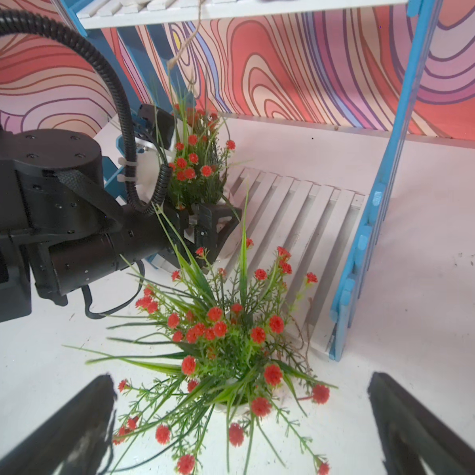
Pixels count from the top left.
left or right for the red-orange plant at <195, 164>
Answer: In the photo, the red-orange plant at <195, 164> is found to the left of the gripper.
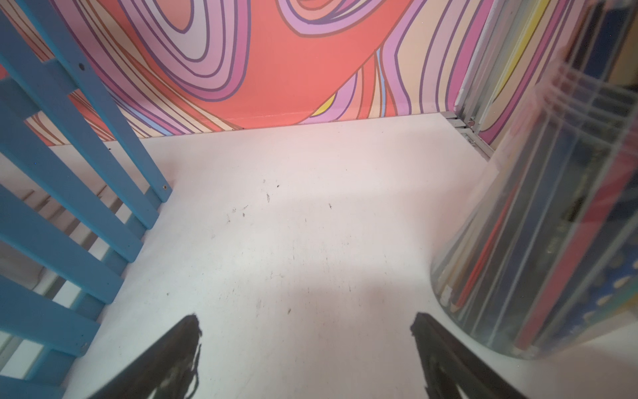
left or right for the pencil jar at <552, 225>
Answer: In the photo, the pencil jar at <552, 225> is found to the right of the gripper.
